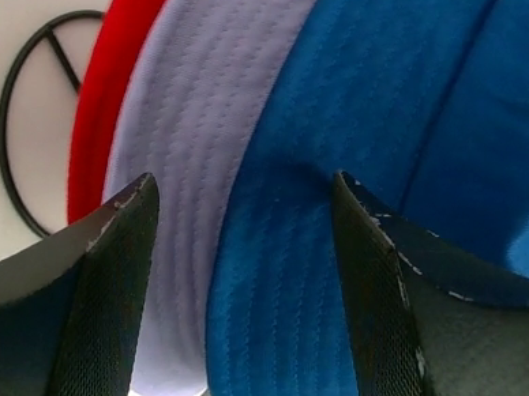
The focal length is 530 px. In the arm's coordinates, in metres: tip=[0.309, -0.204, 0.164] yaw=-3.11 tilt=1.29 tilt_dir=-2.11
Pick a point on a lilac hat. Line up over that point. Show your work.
Lilac hat: at (217, 119)
Where the gripper would land: (232, 185)
Offset right in the image ~ 0.006 m (measured parallel to the ground, though from here the point appears left of the landing spot)
Offset up in the image ~ 0.020 m
Image right, in the arm's axes = (cos(yaw), sin(yaw)) = (cos(-3.11), sin(-3.11)) = (-1.000, -0.032)
Image up, in the arm's axes = (-sin(yaw), cos(yaw)) = (0.032, -1.000)
Move = offset right * image right + offset up * image up = 0.006 * (-1.000, -0.032) + 0.020 * (0.032, -1.000) = (-0.005, -0.020) m
New position = tip + move = (0.309, -0.204) + (-0.005, -0.020) = (0.304, -0.224) m
Distance to move = sqrt((-0.005)**2 + (-0.020)**2) = 0.021 m
Lined up before moving (within 0.02 m)? 0.021 >= 0.02, so no
